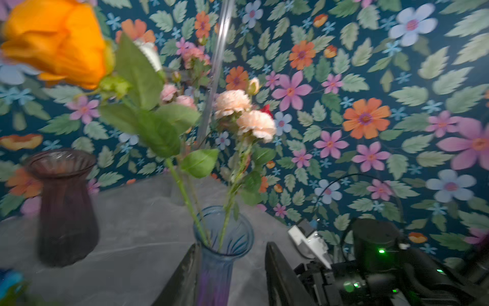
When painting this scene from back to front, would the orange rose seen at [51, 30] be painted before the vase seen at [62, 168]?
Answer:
no
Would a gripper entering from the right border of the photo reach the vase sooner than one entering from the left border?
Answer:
no
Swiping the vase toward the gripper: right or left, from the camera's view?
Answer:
right
